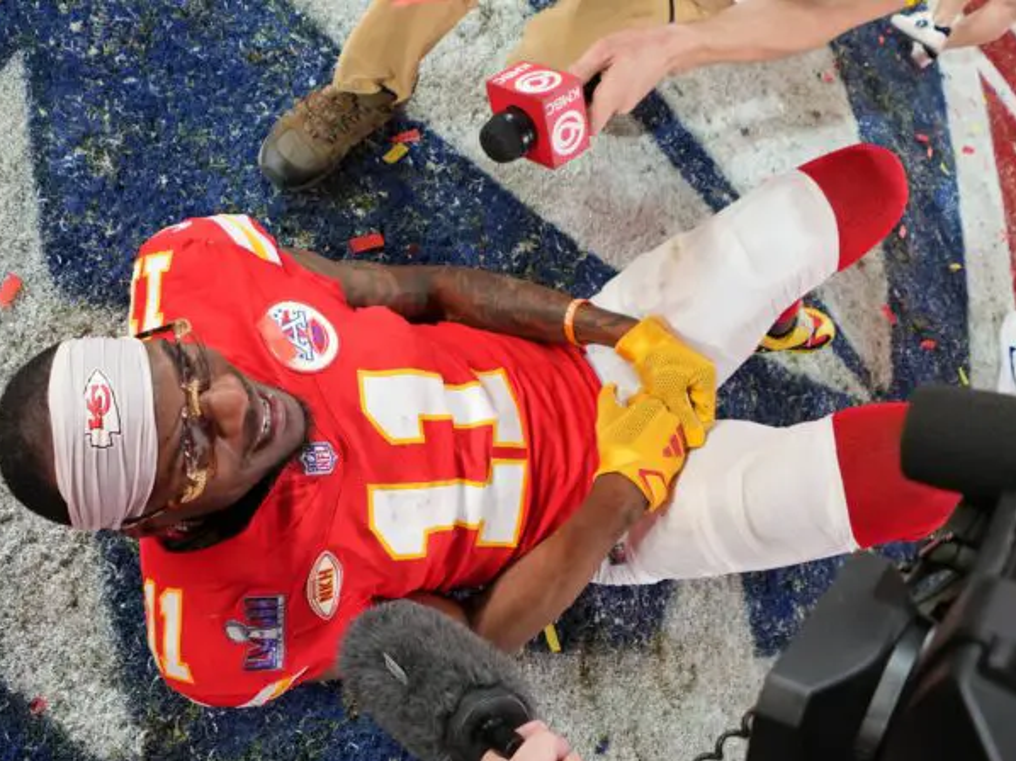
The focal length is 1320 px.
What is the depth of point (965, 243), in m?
2.06
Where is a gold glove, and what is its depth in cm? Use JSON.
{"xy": [673, 376], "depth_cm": 141.3}
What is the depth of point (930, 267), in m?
1.99
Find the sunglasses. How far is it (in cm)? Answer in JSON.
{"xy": [187, 420], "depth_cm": 113.1}
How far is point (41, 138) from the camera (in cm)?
150.3
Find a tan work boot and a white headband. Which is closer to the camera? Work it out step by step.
Tan work boot: pixel (321, 135), depth ≈ 153.4 cm
White headband: pixel (102, 430), depth ≈ 107.7 cm
Comparison: 107.7 < 153.4
Closer: white headband
